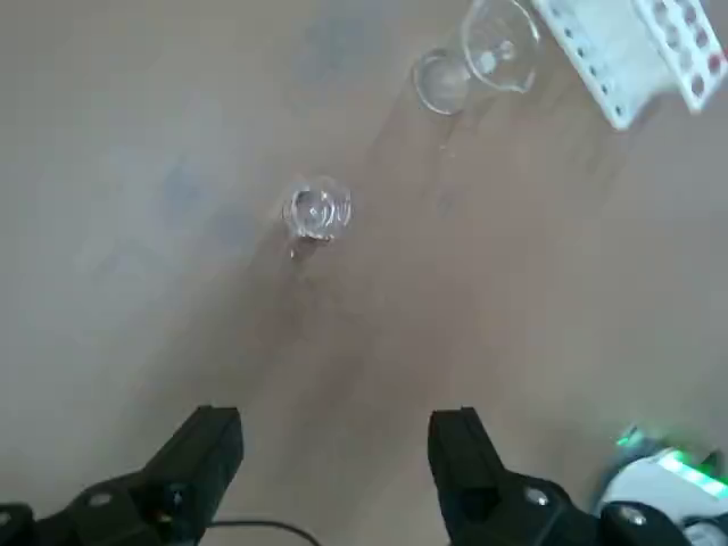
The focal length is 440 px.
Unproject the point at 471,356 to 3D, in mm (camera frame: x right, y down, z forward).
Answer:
(116, 88, 491)

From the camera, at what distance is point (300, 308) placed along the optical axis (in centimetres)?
41.6

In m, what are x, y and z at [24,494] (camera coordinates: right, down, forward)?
(-0.272, 0.172, 0.347)

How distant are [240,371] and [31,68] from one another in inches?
11.31

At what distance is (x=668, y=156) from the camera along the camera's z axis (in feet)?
1.911

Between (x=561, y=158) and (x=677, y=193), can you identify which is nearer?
(x=561, y=158)

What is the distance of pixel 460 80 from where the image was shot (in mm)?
460

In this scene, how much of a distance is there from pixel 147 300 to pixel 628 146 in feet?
1.905

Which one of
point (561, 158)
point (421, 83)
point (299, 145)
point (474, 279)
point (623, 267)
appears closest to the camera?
point (299, 145)

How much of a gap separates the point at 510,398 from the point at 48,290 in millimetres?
471

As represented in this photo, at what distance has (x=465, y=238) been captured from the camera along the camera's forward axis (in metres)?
0.477

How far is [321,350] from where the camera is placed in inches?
16.82

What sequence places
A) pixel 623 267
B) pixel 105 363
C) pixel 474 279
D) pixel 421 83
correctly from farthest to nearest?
pixel 623 267 → pixel 474 279 → pixel 421 83 → pixel 105 363

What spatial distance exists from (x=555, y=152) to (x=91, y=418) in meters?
0.542

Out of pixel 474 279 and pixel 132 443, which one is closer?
pixel 132 443

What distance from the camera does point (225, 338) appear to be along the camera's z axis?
0.393 metres

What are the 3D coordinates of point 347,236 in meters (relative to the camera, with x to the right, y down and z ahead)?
(-0.019, -0.040, 0.428)

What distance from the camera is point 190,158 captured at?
0.372 m

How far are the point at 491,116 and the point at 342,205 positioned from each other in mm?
199

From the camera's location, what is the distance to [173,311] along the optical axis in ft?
1.234

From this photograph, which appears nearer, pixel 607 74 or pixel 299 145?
pixel 299 145

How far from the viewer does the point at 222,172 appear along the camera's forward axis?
382 mm

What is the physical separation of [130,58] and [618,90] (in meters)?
0.526
